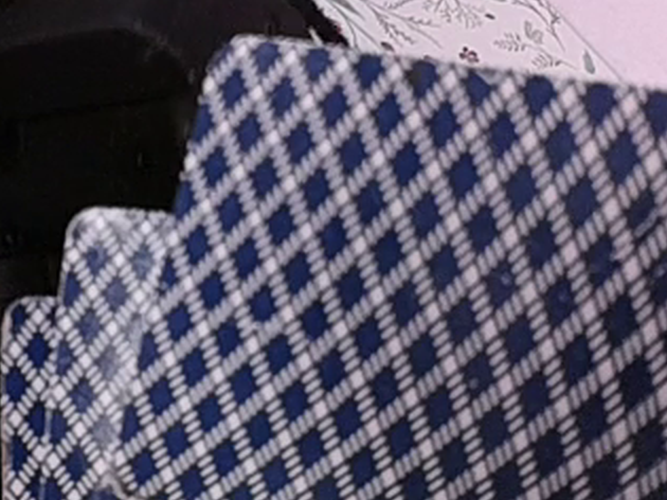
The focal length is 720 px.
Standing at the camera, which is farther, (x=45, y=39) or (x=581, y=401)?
(x=45, y=39)

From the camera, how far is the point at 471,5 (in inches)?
21.52

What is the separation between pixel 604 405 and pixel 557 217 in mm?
12

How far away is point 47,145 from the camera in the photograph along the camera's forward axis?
0.449ft

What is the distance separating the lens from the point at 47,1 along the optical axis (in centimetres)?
12.3

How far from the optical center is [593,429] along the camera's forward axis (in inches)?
1.69

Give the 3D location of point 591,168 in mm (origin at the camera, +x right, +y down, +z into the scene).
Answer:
(16, -5, 42)

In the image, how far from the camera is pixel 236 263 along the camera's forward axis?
0.170 feet

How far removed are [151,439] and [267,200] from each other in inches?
0.84

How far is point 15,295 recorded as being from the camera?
167mm

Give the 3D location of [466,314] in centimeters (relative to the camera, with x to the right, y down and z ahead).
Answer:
(0.9, 0.4, 4.6)

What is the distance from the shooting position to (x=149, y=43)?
0.370 ft

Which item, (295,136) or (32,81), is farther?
(32,81)

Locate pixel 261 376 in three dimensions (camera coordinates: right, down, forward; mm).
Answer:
(-5, 9, 52)

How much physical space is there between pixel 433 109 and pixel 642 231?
0.050ft

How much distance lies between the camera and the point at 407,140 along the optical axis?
4.6 cm

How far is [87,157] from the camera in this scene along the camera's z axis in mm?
134

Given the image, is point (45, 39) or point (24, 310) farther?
point (45, 39)
